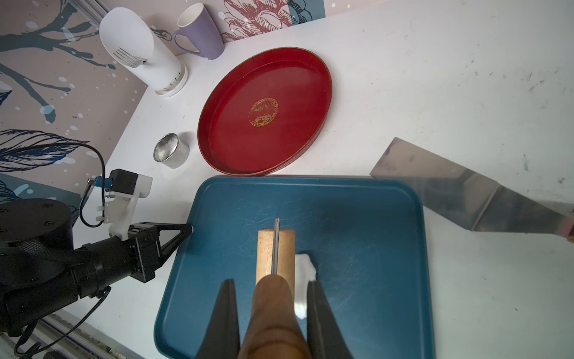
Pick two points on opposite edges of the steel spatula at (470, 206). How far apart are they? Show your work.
Physical size ≈ 7.1 cm
Edge pixels: (463, 227), (483, 175)
Apparent size = √((483 - 463)² + (227 - 175)²) = 56 px
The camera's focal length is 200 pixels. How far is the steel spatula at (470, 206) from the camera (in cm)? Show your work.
Depth = focal length · physical size / apparent size = 200 · 7.1 / 56 = 25.4 cm
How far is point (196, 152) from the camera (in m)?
0.465
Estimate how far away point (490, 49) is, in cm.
32.0
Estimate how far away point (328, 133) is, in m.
0.362
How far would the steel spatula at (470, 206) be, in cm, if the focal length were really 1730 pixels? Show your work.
Depth = focal length · physical size / apparent size = 1730 · 7.1 / 56 = 219.3 cm
